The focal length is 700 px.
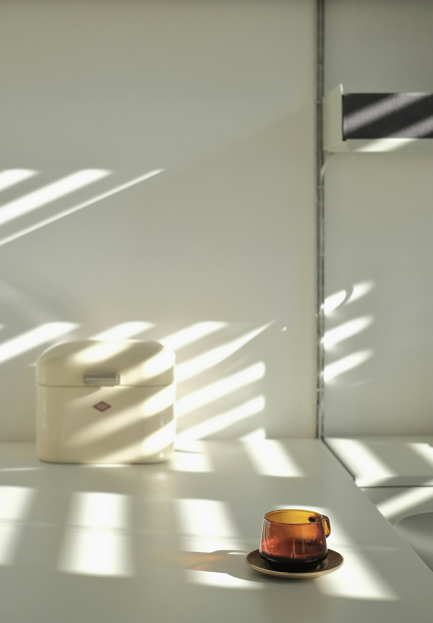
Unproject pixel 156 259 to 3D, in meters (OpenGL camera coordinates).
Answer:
(-0.18, 0.15, -2.05)

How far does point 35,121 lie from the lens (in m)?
2.00

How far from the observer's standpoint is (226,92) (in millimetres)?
2029

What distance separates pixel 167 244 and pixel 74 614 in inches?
48.2

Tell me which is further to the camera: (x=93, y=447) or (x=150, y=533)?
(x=93, y=447)

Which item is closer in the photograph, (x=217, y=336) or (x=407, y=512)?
(x=407, y=512)

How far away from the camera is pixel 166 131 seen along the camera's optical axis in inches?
79.7

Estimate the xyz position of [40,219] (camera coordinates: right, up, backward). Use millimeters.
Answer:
(-510, 266, -2025)

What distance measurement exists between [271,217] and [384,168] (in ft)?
1.22

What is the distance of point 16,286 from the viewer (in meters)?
2.03

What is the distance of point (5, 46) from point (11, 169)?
346mm

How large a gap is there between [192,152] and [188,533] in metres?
1.13

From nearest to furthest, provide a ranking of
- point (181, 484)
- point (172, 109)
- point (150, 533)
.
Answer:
point (150, 533) → point (181, 484) → point (172, 109)

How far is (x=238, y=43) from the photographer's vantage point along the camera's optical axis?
2.02 m

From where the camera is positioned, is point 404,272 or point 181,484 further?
point 404,272

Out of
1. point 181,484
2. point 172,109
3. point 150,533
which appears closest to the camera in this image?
point 150,533

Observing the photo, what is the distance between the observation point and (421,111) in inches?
72.2

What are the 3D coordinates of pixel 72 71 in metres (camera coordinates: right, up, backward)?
(-0.41, 0.69, -2.00)

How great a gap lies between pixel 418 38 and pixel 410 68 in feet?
0.30

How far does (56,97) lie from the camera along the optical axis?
6.57ft

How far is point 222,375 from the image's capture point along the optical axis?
6.86ft

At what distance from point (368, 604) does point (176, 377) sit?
44.4 inches

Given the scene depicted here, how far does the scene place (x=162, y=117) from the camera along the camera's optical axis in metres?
2.02
